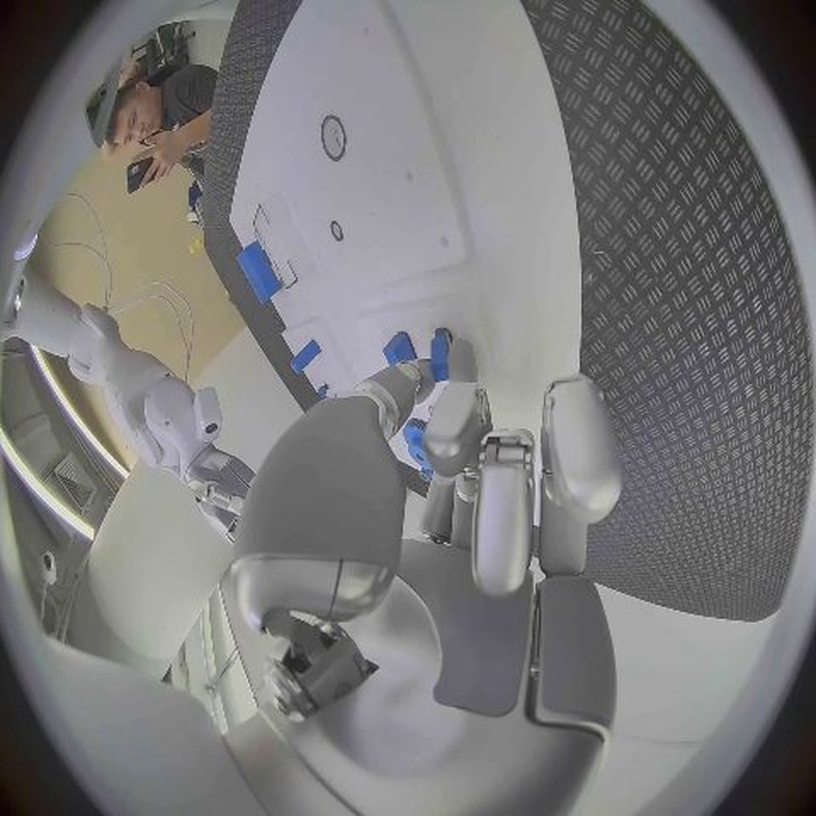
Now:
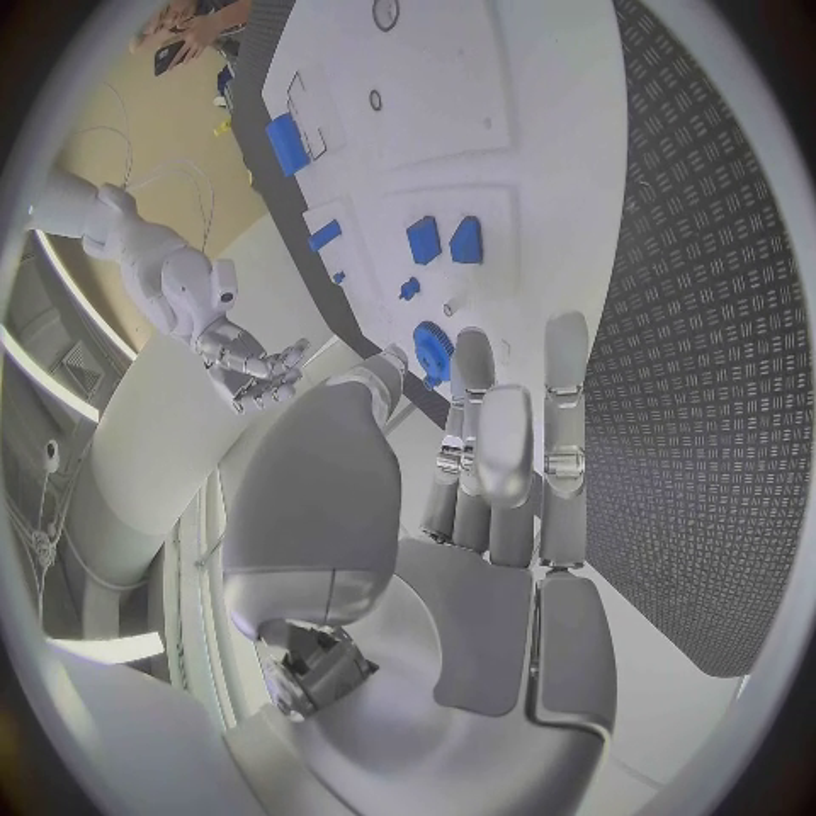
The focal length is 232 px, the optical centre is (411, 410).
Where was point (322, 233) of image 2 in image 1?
[303, 354]
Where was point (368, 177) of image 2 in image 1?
[340, 300]
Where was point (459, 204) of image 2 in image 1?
[429, 318]
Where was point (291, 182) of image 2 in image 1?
[267, 307]
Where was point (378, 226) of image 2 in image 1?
[355, 344]
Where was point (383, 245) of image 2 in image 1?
[362, 360]
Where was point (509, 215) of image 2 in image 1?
[476, 319]
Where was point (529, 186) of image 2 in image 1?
[490, 289]
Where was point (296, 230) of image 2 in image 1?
[278, 347]
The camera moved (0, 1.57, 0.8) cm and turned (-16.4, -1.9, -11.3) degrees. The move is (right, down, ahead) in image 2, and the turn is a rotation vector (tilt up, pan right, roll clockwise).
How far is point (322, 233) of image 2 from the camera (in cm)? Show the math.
Same point in image 1: (303, 354)
Lens distortion: too large to triangulate
Depth by eye ≈ 21.6 cm
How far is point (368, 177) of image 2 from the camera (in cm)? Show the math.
Same point in image 1: (340, 300)
Lens distortion: too large to triangulate
Depth by eye ≈ 15.5 cm
